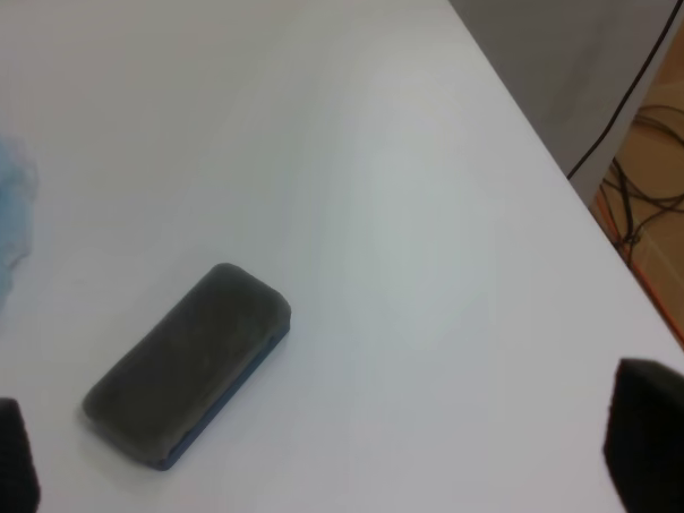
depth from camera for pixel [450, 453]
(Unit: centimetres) 28.2 centimeters
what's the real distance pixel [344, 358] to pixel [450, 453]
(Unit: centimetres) 6.2 centimeters
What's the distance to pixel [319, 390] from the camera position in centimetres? 30.0 centimeters
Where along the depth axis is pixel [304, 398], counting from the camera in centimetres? 29.8 centimeters
